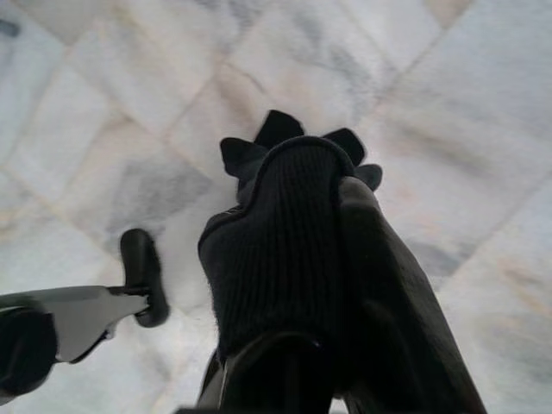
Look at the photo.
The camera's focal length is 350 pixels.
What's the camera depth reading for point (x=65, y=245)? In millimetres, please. 683
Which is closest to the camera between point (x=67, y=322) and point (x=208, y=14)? point (x=67, y=322)
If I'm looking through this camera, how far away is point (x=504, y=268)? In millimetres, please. 620
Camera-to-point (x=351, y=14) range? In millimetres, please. 626
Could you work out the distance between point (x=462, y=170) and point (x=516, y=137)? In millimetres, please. 108
